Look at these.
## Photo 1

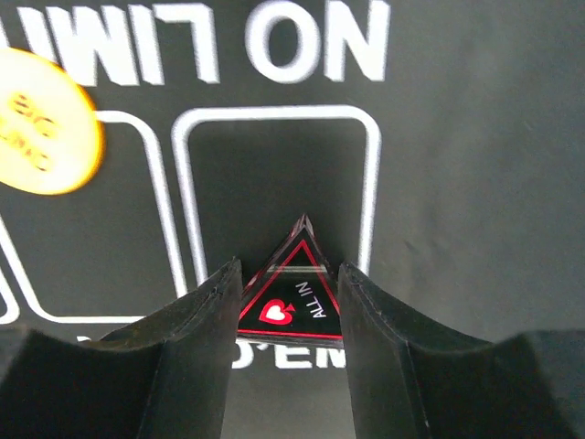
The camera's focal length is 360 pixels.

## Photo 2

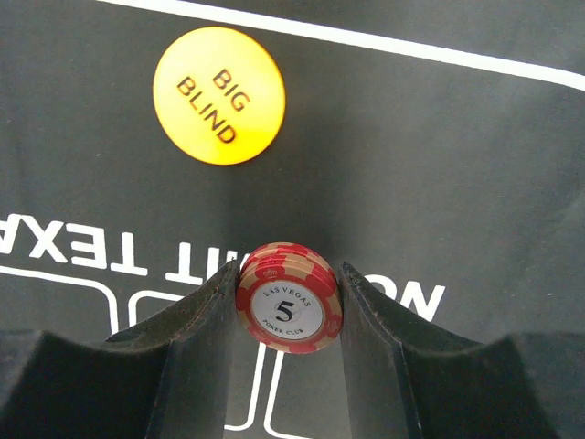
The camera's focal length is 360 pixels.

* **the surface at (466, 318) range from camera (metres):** 0.174
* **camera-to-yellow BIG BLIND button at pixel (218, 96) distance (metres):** 0.134
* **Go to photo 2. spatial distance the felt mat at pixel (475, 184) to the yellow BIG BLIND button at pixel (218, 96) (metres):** 0.108
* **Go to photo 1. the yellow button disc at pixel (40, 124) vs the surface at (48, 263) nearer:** yellow button disc at pixel (40, 124)
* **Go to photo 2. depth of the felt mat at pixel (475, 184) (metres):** 0.145
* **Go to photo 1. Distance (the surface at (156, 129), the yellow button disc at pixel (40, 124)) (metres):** 0.039
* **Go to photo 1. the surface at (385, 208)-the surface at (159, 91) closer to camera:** surface at (159, 91)
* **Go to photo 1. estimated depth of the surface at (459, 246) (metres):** 0.148
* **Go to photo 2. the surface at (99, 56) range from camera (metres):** 0.133
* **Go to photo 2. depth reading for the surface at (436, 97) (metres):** 0.132
